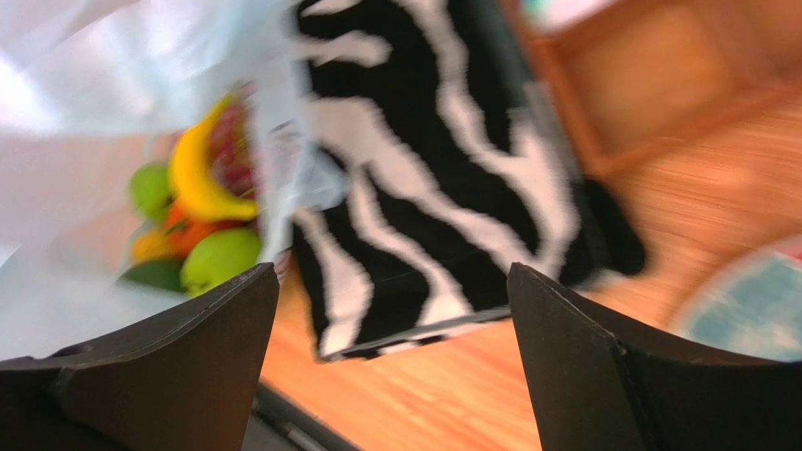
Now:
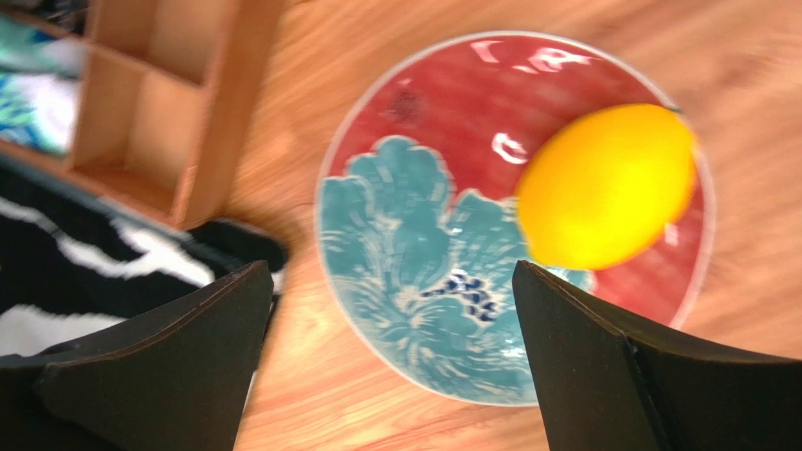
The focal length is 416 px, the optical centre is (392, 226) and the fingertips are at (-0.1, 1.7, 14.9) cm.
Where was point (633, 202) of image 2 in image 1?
out of view
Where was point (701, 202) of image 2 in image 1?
out of view
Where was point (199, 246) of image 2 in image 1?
[582, 196]
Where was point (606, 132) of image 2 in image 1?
out of view
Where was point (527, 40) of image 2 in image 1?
out of view
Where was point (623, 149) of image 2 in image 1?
out of view
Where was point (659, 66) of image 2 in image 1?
out of view
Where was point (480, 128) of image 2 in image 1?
out of view
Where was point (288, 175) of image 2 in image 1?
[707, 206]
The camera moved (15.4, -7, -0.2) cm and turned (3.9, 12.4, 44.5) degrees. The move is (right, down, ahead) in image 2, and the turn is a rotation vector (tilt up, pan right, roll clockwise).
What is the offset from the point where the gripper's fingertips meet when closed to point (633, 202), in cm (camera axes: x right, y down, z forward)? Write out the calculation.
In image 1: out of view, so can't triangulate
Depth ≈ 17.9 cm
Right of the camera = (x − centre x) × depth / focal length = (633 − 392) × 17.9 / 416 = 10.4 cm
Down from the camera = (y − centre y) × depth / focal length = (202 − 226) × 17.9 / 416 = -1.0 cm
From the fingertips = (right, down, depth) − fingertips = (10.4, -1.0, 17.9) − (-0.1, 1.7, 14.9) = (10.5, -2.7, 3.0) cm
Would the fingertips close on that exact spot? no
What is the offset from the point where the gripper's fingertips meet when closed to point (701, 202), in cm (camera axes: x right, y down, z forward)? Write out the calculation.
In image 1: out of view, so can't triangulate
Depth ≈ 20.9 cm
Right of the camera ≈ 15.7 cm
Down from the camera ≈ -1.2 cm
From the fingertips = (right, down, depth) − fingertips = (15.7, -1.2, 20.9) − (-0.1, 1.7, 14.9) = (15.8, -2.9, 6.0) cm
Would the fingertips close on that exact spot? no
